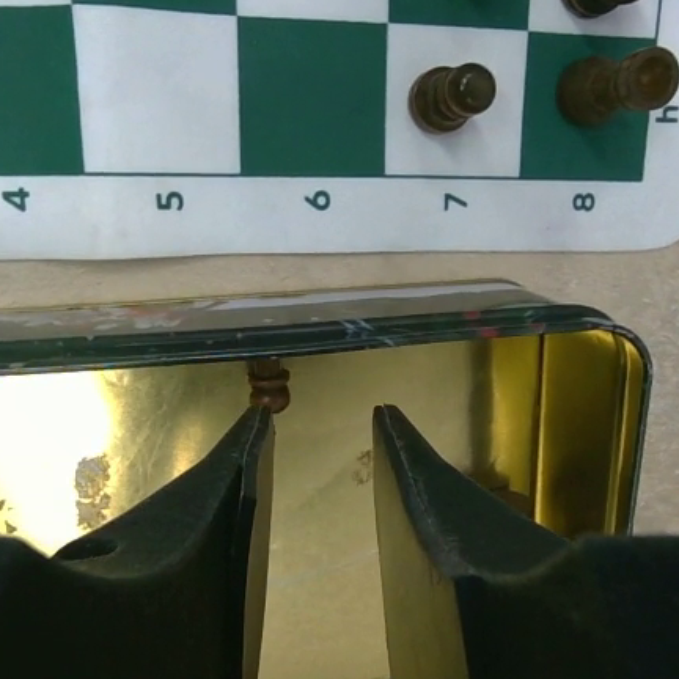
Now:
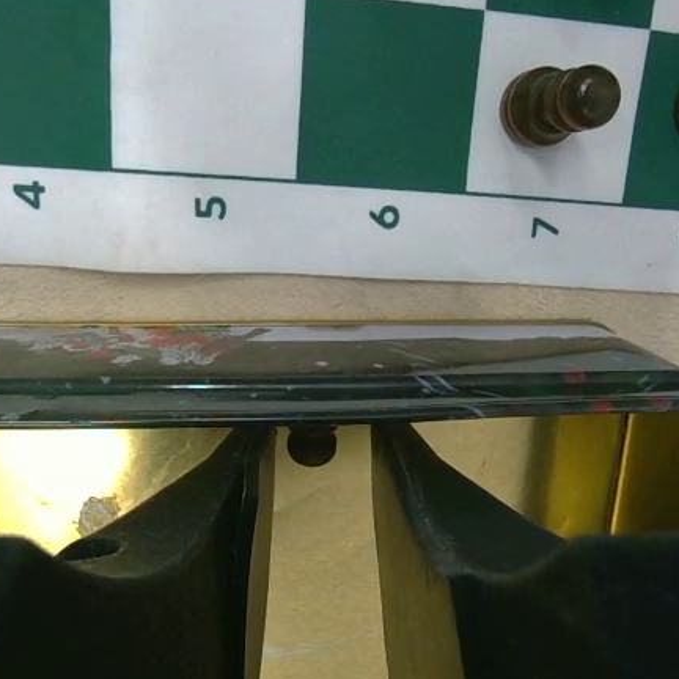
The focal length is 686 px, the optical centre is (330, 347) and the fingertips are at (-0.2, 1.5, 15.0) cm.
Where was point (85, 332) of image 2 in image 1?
[71, 312]
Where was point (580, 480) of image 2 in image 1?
[508, 413]
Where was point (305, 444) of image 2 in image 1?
[264, 391]
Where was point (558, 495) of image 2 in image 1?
[489, 430]
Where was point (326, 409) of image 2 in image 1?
[269, 348]
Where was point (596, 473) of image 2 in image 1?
[518, 405]
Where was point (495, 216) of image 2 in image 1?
[412, 194]
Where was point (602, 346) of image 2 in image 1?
[506, 294]
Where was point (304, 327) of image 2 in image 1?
[256, 298]
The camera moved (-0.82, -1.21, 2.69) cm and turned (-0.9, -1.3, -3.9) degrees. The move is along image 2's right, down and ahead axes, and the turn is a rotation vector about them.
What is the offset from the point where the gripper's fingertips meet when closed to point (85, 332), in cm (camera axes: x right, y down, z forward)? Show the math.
Same point in image 1: (71, 312)
Lens distortion: small
Without the rotation = (71, 312) rotated by (0.9, 1.3, 3.9) degrees = (92, 285)
Disparity in y = 285 - 332 = -47 px
Pixels from centre = 285 - 347 = -62 px
Depth = (focal length * move down - pixels from centre * move ahead) / disparity = (686 * (-1.21) - (-62) * 2.69) / (-47) = (-830.06 - (-166.78)) / (-47) = -663.28 / (-47) = 14.1 cm
Right of the camera = (x - centre x) * depth / focal length = (85 - 330) * 14.1 / 686 = -5.0 cm
Down from the camera = (y - centre y) * depth / focal length = (332 - 347) * 14.1 / 686 = -0.3 cm
Offset = (right, down, depth) - fingertips = (-5.0, -0.3, 14.1) - (-0.2, 1.5, 15.0) = (-4.8, -1.8, -0.9) cm
Would closing now pinch that exact spot? no
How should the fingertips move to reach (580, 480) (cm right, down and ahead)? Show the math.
Same point in image 1: (508, 413)
Lens distortion: small
Without the rotation = (508, 413) rotated by (0.9, 1.3, 3.9) degrees = (520, 415)
Disparity in y = 415 - 480 = -65 px
Pixels from centre = 415 - 347 = 68 px
Depth = (focal length * move down - pixels from centre * move ahead) / disparity = (686 * (-1.21) - 68 * 2.69) / (-65) = (-830.06 - 182.92) / (-65) = -1012.98 / (-65) = 15.6 cm
Right of the camera = (x - centre x) * depth / focal length = (580 - 330) * 15.6 / 686 = 5.7 cm
Down from the camera = (y - centre y) * depth / focal length = (480 - 347) * 15.6 / 686 = 3.0 cm
Offset = (right, down, depth) - fingertips = (5.7, 3.0, 15.6) - (-0.2, 1.5, 15.0) = (5.9, 1.5, 0.6) cm
Would closing now pinch that exact spot? no
